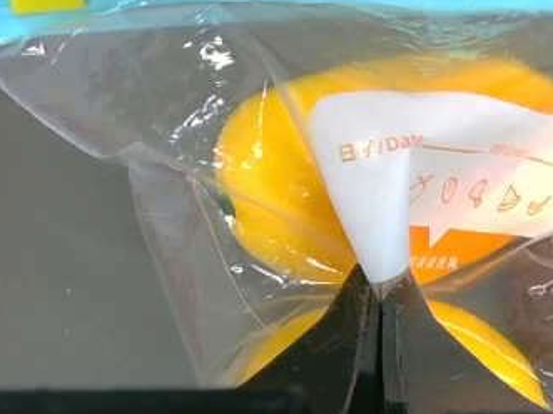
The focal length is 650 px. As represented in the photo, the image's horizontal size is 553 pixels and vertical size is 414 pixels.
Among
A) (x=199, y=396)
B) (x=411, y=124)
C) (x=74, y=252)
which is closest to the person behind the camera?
(x=199, y=396)

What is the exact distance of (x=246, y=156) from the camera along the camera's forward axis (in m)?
0.155

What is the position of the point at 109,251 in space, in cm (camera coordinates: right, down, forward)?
(-6.7, 1.8, 28.2)

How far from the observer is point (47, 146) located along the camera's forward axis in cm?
28.9

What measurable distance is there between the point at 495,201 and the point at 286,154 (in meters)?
0.049

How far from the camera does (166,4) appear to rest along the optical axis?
153 millimetres

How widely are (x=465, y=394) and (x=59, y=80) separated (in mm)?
120

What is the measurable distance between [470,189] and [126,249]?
17.7 centimetres

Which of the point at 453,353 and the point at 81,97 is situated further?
the point at 81,97

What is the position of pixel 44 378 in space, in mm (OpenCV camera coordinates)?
(-95, 71, 287)

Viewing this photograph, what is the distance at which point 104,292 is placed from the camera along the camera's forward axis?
0.282m

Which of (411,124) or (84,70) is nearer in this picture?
(411,124)

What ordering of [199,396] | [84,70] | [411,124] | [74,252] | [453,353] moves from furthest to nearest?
[74,252]
[84,70]
[411,124]
[453,353]
[199,396]

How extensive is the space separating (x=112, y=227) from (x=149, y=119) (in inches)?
4.91

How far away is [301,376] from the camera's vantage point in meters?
0.087

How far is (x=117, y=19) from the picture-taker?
0.494 feet

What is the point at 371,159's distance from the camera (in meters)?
0.125

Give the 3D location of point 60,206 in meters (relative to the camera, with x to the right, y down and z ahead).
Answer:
(-0.088, 0.000, 0.287)

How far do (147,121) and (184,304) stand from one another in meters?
0.121

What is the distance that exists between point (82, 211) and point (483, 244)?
0.186m

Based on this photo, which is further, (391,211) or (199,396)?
(391,211)

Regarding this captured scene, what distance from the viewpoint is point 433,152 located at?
0.129 metres

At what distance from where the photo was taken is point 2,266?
29.3 centimetres
